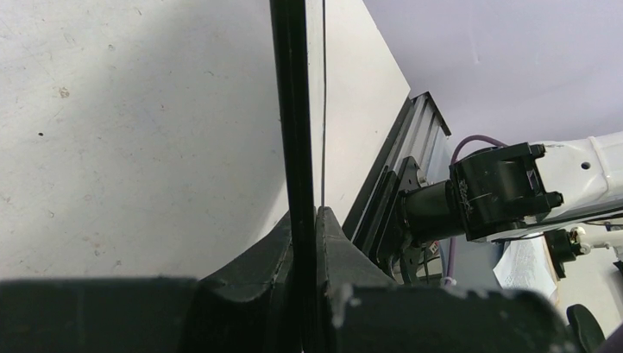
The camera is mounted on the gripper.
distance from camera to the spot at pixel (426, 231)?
40.0 cm.
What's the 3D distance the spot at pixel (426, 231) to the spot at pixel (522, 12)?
37.3 cm.
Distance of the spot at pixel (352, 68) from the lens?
45.6 cm.
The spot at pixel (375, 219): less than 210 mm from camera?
Nope.
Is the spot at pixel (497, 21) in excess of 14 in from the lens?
Yep.
